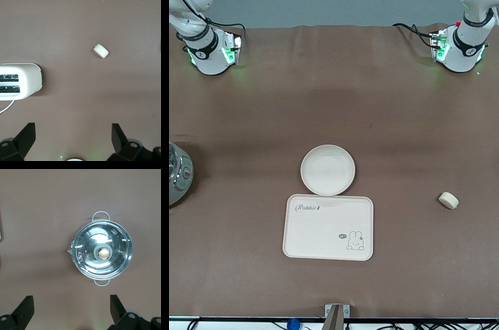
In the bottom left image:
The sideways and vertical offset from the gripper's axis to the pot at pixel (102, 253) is 93 mm right and 13 mm up.
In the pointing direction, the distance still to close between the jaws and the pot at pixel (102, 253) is 313 mm.
